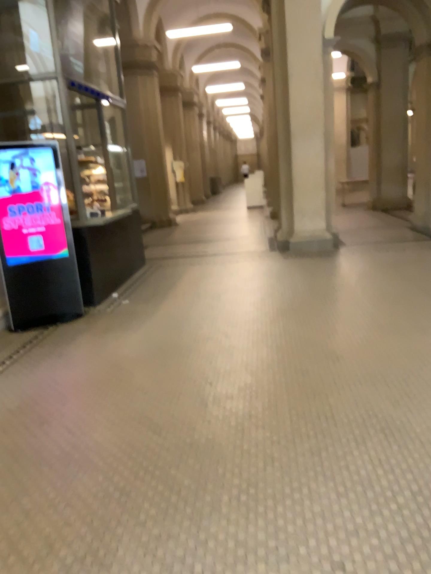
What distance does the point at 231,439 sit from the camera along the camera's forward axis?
2.61 m

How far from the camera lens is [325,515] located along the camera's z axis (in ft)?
6.51

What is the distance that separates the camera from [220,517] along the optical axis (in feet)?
6.64

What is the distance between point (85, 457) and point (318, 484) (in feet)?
4.00

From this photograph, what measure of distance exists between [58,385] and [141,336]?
1.03 meters

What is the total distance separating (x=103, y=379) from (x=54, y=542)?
1.62 meters

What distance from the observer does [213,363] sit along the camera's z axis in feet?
12.0

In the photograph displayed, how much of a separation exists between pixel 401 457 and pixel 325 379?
927mm

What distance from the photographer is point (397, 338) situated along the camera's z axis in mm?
3846

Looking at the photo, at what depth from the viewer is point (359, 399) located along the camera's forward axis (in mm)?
2912

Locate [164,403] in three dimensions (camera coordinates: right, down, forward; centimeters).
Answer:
(-34, 76, 308)

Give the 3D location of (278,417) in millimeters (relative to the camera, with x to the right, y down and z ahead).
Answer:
(360, 766, 2791)

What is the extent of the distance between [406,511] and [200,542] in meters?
0.85

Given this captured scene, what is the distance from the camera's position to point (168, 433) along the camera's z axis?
8.96 ft

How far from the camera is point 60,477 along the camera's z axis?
239 centimetres

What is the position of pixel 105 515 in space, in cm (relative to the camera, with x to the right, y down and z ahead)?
(-48, 101, 210)

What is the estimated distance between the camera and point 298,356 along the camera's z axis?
3621mm
